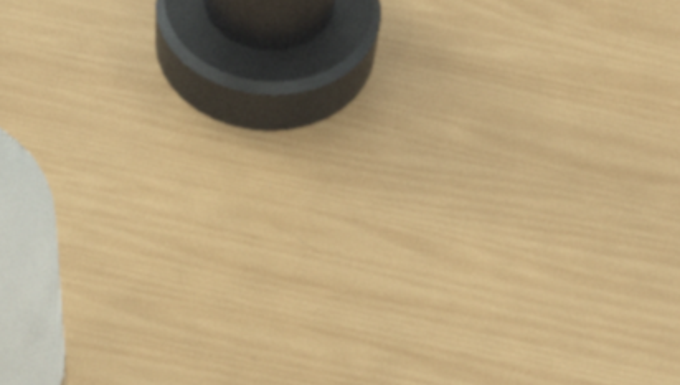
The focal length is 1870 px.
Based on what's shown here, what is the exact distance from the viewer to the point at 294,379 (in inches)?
30.87

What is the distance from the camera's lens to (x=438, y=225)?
0.84 m

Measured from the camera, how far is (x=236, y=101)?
0.84 meters

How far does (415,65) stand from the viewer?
2.913 ft
